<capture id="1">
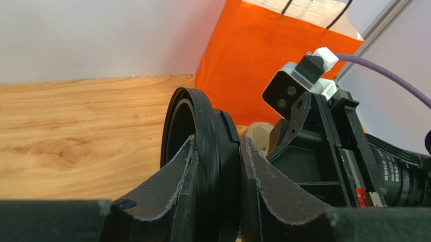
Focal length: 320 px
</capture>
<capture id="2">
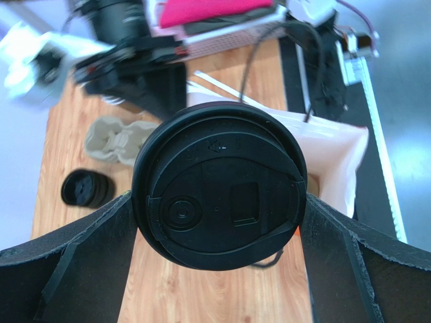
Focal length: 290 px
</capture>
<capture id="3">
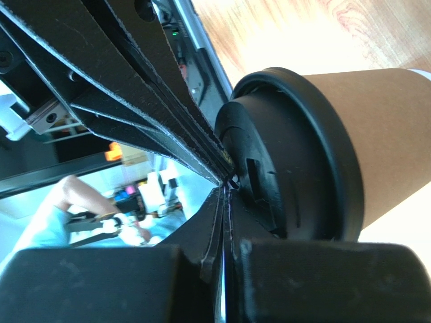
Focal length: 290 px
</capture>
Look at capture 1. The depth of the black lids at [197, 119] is 13.4 cm.
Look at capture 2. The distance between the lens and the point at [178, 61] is 31.2 cm.
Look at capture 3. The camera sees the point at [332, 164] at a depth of 9.5 cm.
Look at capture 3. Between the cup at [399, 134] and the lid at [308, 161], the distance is 4.2 cm.
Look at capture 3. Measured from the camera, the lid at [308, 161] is 9.8 cm away.
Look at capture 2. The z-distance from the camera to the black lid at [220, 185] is 12.8 cm.
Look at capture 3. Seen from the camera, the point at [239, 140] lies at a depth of 12.2 cm.
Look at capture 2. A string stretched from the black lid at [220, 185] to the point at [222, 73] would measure 61.7 cm.
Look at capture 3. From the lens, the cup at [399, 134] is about 10.9 cm away.
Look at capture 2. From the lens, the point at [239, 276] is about 55.8 cm away.
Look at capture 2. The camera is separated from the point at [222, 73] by 70.4 cm.
